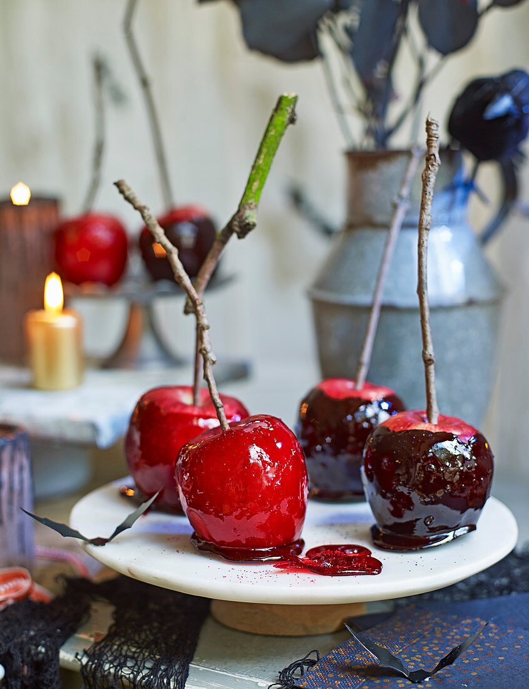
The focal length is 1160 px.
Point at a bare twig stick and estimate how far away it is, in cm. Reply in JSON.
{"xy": [248, 200], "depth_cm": 69.9}
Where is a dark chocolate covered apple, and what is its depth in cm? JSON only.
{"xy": [427, 441], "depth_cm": 66.7}
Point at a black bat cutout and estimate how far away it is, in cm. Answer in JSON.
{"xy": [399, 665], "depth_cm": 64.5}
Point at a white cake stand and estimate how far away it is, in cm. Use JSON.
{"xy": [273, 585], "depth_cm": 63.8}
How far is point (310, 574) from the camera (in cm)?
65.6
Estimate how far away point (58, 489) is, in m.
1.019
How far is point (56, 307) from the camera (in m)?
0.998
